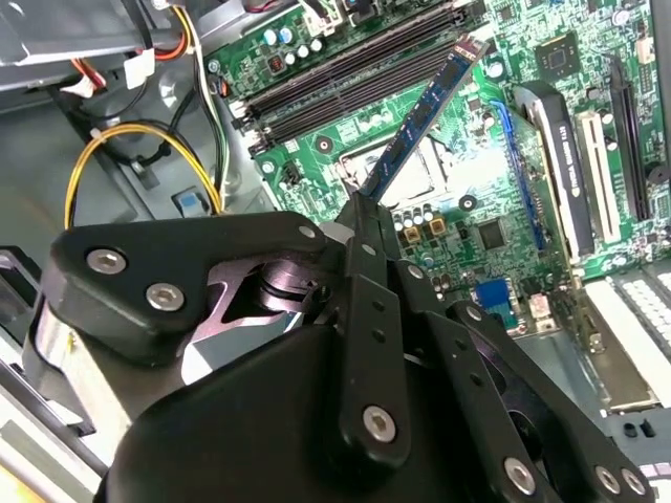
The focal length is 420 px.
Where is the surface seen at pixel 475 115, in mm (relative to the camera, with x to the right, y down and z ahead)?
(87, -82, 256)

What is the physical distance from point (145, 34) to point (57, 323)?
0.180 m

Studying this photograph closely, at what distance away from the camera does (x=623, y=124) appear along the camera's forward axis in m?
0.237

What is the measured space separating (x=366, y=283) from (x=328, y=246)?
2.7 centimetres

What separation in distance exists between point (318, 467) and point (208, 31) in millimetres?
269

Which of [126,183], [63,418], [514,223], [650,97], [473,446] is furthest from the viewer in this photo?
[126,183]

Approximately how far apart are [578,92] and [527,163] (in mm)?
58

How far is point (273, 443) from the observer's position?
61 millimetres

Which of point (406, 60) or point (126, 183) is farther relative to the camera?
point (126, 183)

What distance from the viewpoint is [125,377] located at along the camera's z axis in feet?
0.224

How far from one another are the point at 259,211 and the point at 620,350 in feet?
0.793

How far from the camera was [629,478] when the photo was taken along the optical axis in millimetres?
82

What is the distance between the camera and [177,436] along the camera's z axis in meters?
0.056

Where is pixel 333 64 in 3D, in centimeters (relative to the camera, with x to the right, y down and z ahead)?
(0.0, -11.0, 24.6)

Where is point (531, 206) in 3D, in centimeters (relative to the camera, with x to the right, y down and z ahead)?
(12.8, -2.7, 26.8)

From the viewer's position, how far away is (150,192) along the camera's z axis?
1.069 ft

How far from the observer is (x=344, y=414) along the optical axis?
6.2cm

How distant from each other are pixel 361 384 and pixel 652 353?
241 millimetres

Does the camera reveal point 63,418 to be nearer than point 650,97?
Yes

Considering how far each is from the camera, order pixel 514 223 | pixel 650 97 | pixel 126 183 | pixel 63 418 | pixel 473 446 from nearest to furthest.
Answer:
1. pixel 473 446
2. pixel 63 418
3. pixel 650 97
4. pixel 514 223
5. pixel 126 183

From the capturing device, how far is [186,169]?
1.024 feet

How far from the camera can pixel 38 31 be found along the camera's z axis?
0.151m

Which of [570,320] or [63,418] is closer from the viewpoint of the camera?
[63,418]
